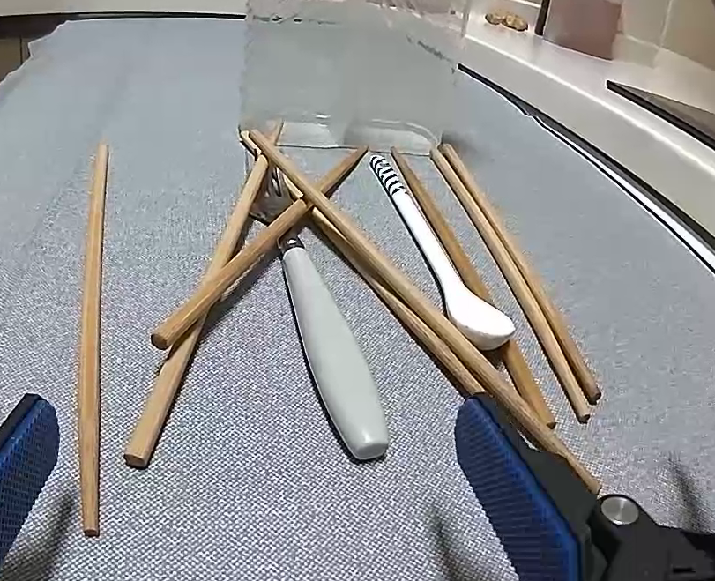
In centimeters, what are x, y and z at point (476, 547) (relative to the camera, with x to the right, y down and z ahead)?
(3.5, 7.0, 13.5)

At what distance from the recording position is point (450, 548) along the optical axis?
0.133 m

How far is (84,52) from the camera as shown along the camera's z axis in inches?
19.03

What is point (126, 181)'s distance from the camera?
0.862 ft

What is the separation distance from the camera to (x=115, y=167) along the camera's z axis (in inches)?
10.84

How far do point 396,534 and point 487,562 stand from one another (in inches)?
1.05

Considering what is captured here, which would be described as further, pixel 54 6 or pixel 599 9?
pixel 599 9

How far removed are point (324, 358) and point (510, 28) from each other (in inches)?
36.47

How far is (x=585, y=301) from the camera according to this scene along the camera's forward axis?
0.251 metres

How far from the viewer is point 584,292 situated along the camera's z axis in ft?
0.847

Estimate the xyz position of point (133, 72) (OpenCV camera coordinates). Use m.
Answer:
(-0.199, -0.198, 0.433)

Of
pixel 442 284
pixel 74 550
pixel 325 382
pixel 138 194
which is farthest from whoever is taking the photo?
pixel 138 194

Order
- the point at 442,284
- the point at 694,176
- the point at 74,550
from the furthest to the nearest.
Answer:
1. the point at 694,176
2. the point at 442,284
3. the point at 74,550

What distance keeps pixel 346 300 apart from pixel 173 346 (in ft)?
0.248

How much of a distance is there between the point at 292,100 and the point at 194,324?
0.684ft

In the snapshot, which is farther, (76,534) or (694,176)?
(694,176)

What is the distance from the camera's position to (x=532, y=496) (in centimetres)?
8.6

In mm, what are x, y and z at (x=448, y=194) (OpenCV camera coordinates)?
(56, -57, 323)

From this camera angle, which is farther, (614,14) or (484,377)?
(614,14)

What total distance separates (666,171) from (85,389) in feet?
1.305

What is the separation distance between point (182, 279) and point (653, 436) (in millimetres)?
195

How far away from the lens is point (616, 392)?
199mm

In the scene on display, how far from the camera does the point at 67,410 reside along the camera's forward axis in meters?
0.142
